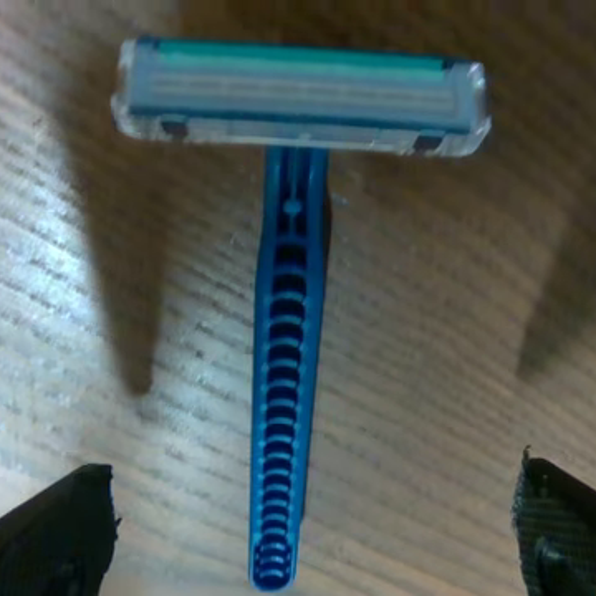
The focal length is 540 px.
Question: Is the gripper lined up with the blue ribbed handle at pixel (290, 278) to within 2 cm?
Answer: no

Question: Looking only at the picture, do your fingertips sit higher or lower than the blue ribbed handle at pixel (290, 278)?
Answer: lower

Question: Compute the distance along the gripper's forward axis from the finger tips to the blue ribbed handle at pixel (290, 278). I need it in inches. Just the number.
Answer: 0.4

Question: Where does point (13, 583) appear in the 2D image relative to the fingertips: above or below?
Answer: below

